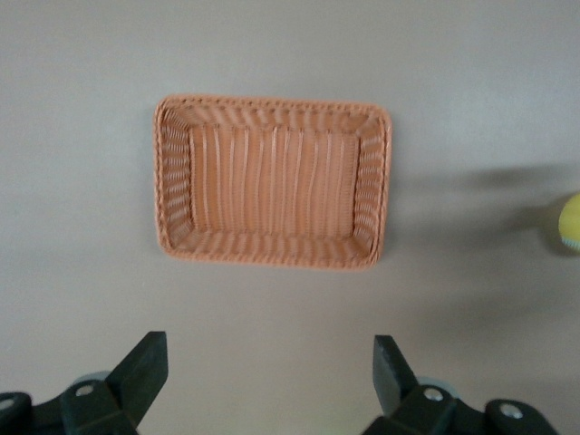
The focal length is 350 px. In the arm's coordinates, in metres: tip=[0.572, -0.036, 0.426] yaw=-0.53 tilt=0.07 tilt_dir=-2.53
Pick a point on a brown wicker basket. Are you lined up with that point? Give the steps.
Brown wicker basket: pixel (266, 180)
Spot straight below the gripper: (293, 220)
Gap right in the image: about -0.043 m
Gap up in the image: about 0.068 m
Image right, in the arm's axes = (cos(yaw), sin(yaw)) = (cos(-0.53), sin(-0.53)) = (0.863, -0.506)
Image up, in the arm's axes = (-sin(yaw), cos(yaw)) = (0.506, 0.863)
Move = gap right * image right + gap up * image up = -0.043 * (0.863, -0.506) + 0.068 * (0.506, 0.863) = (-0.003, 0.080) m
New position = tip + move = (0.572, -0.036) + (-0.003, 0.080) = (0.569, 0.044) m
Distance to move = sqrt((-0.003)^2 + 0.080^2) = 0.080 m
Lined up (within 0.02 m)? 0.080 >= 0.02, so no
